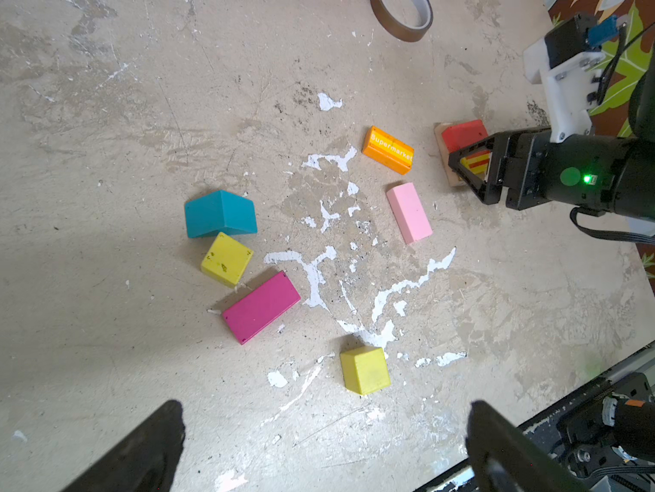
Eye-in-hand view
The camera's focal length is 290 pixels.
Question: left or right: which way does the teal block seen at column 222, row 212 go to reach the yellow-green cube seen at column 365, row 373?
Answer: Right

Question: Do the gripper's fingertips sit more than 3 inches away from the magenta block seen at column 273, row 298, measured in a straight line?
Answer: Yes

Question: Is the teal block seen at column 222, row 212 located up or down from the magenta block seen at column 273, row 298, as seen in the picture?
Answer: Up

